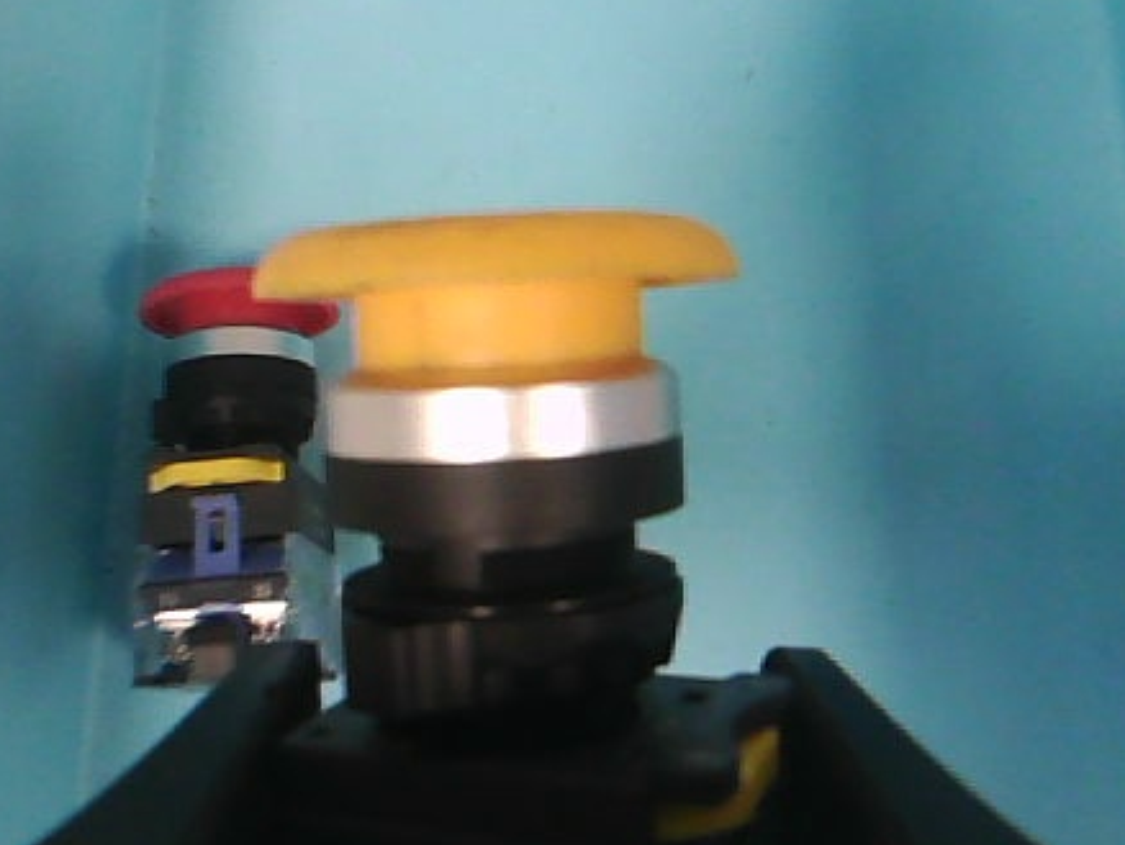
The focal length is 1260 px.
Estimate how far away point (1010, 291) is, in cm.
27.8
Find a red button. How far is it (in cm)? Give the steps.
Location: (193, 301)
Edge pixels: (142, 301), (327, 301)
Size in the image = 327 - 142 = 185 px
True size: about 3.5 cm
Depth = focal length * true size / size in the image = 1260 * 3.5 / 185 = 23.8 cm
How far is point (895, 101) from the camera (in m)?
0.289
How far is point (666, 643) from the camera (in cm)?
10.5
